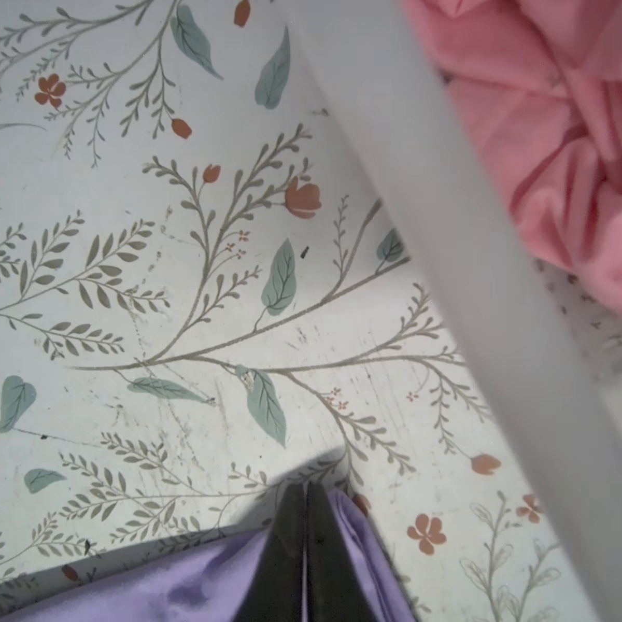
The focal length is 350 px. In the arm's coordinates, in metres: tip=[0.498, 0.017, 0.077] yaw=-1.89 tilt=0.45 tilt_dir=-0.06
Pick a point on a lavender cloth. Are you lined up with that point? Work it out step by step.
Lavender cloth: pixel (194, 586)
Where the gripper would land: (321, 417)
Offset right in the picture ~ -0.059 m
Offset up in the picture ~ -0.076 m
Picture right, in the arm's axes = (cos(yaw), sin(yaw)) = (cos(-1.89), sin(-1.89)) = (-0.314, -0.949)
Picture up, in the arm's axes = (-sin(yaw), cos(yaw)) = (0.949, -0.314)
Move = offset right * picture right + offset up * picture up = -0.059 * (-0.314, -0.949) + (-0.076) * (0.949, -0.314) = (-0.054, 0.080) m
New position = tip + move = (0.498, 0.017) + (-0.054, 0.080) = (0.444, 0.097) m
Length of the move = sqrt((-0.054)**2 + 0.080**2) = 0.097 m
Lined up (within 0.02 m)? 0.097 >= 0.02, so no
